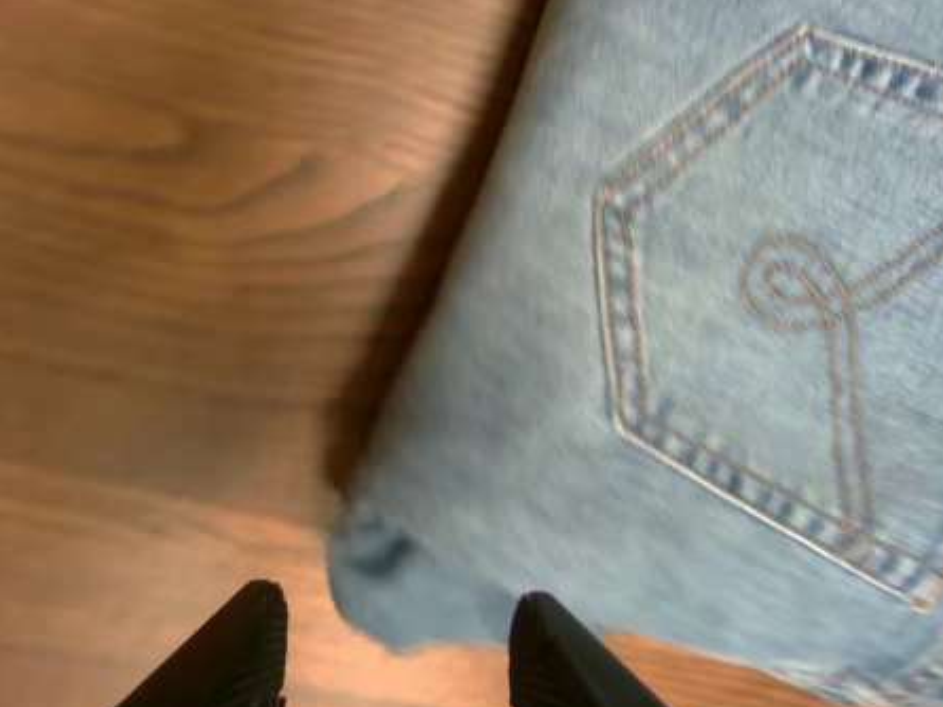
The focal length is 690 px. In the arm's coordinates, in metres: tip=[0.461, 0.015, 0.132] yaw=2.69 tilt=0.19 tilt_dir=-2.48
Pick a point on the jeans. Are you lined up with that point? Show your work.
Jeans: at (728, 434)
Going straight down, the gripper lands at: (365, 358)
Error right in the image ~ 0.124 m
Error up in the image ~ -0.025 m
Image right, in the arm's axes = (cos(yaw), sin(yaw)) = (cos(2.69), sin(2.69)) = (-0.900, 0.436)
Image up, in the arm's axes = (-sin(yaw), cos(yaw)) = (-0.436, -0.900)
Move = error right * image right + error up * image up = 0.124 * (-0.900, 0.436) + (-0.025) * (-0.436, -0.900) = (-0.101, 0.077) m
Target = tip + move = (0.461, 0.015) + (-0.101, 0.077) = (0.360, 0.092) m
Distance to move = sqrt((-0.101)**2 + 0.077**2) = 0.127 m
Lined up (within 0.02 m)? 0.127 >= 0.02, so no
